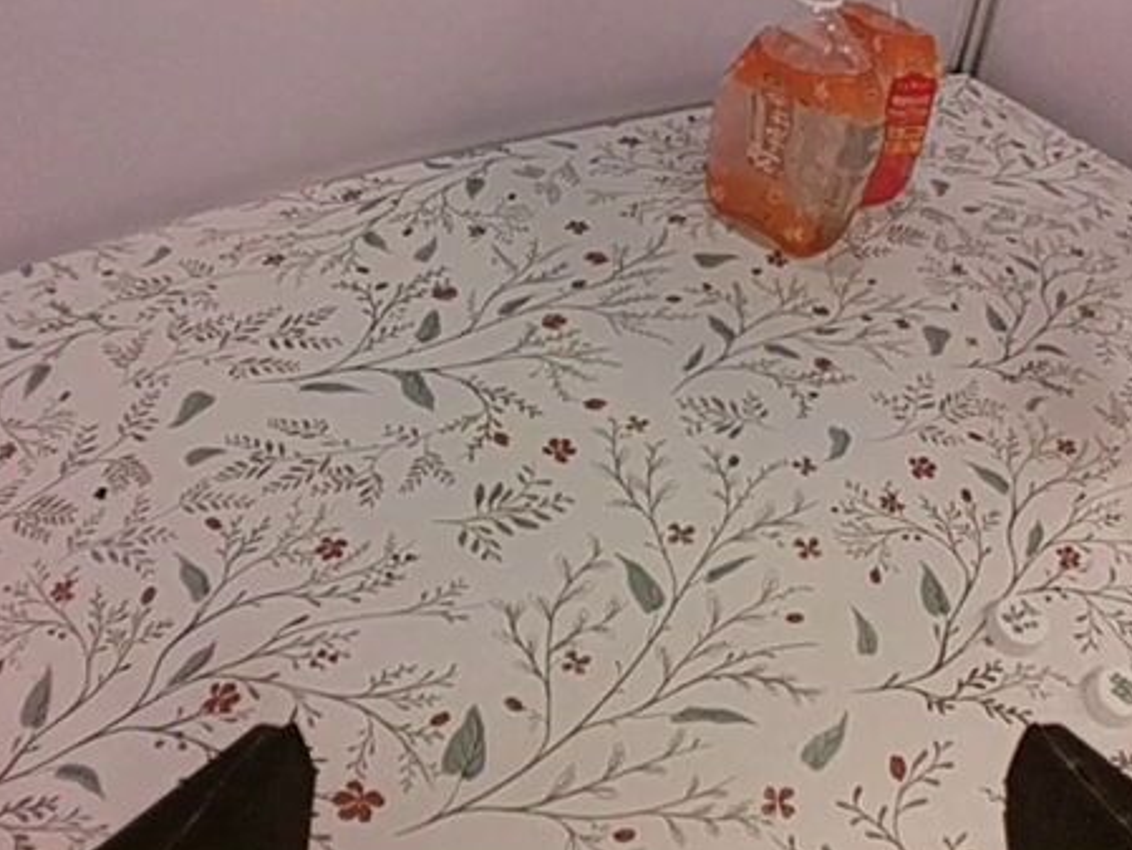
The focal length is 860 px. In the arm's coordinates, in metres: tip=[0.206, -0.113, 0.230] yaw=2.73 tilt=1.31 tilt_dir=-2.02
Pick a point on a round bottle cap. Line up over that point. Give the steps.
Round bottle cap: at (1113, 692)
Spot straight below the gripper: below the image
Gap right in the image ≈ 0.246 m
Gap up in the image ≈ 0.121 m
Image right, in the arm's axes = (cos(yaw), sin(yaw)) = (cos(2.73), sin(2.73)) = (-0.916, 0.400)
Image up, in the arm's axes = (-sin(yaw), cos(yaw)) = (-0.400, -0.916)
Move = gap right × image right + gap up × image up = 0.246 × (-0.916, 0.400) + 0.121 × (-0.400, -0.916) = (-0.274, -0.012) m
Goal = tip + move = (0.206, -0.113) + (-0.274, -0.012) = (-0.068, -0.125) m
Distance to move = √((-0.274)² + (-0.012)²) = 0.274 m
Lined up to begin with (within 0.02 m)? 0.274 ≥ 0.02, so no
